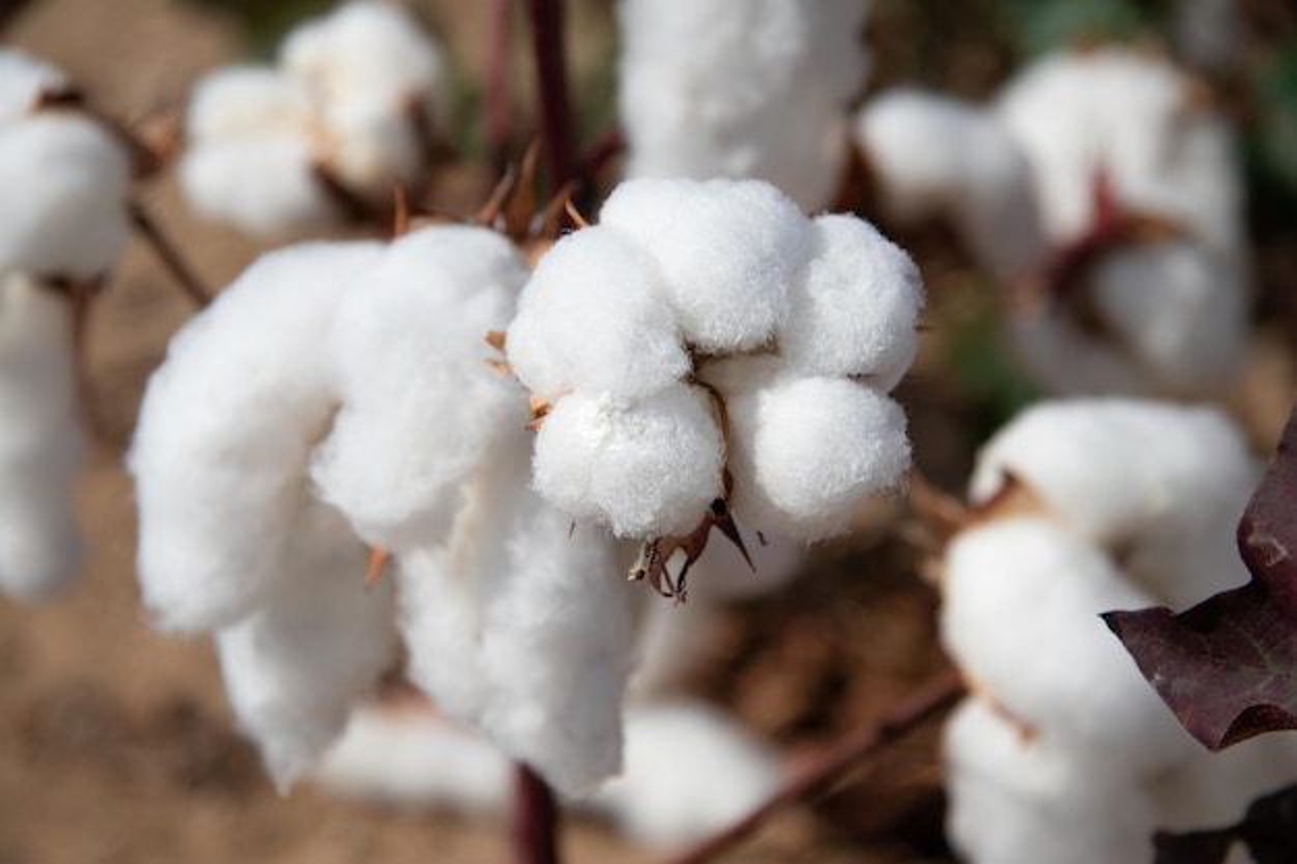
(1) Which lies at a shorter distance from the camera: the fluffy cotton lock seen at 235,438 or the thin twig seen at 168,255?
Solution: fluffy cotton lock
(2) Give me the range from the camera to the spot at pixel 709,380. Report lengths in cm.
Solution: 33.7
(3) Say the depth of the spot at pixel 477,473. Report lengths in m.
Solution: 0.377
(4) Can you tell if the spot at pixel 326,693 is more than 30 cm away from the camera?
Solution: yep
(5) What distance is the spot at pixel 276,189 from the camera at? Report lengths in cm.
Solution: 52.2
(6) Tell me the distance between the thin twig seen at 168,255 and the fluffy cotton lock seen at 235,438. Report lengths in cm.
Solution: 11.4
